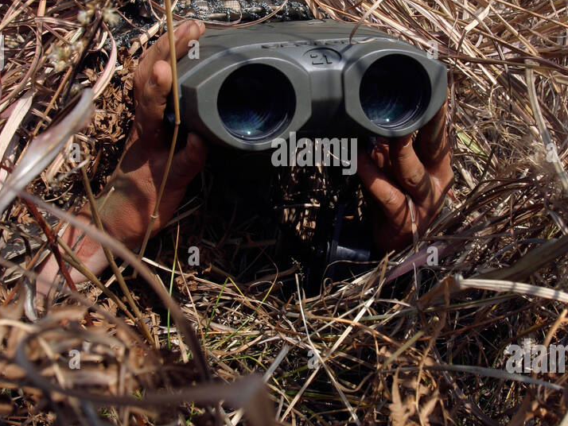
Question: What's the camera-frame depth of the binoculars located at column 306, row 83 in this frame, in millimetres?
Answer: It's 505 mm away.

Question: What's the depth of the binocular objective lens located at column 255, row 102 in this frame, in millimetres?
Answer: It's 537 mm away.

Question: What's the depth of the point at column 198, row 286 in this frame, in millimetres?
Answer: It's 612 mm away.

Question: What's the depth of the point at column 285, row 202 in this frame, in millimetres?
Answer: It's 653 mm away.

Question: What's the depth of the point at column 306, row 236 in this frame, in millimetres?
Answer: It's 662 mm away.

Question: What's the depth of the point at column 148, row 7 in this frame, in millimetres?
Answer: It's 639 mm away.

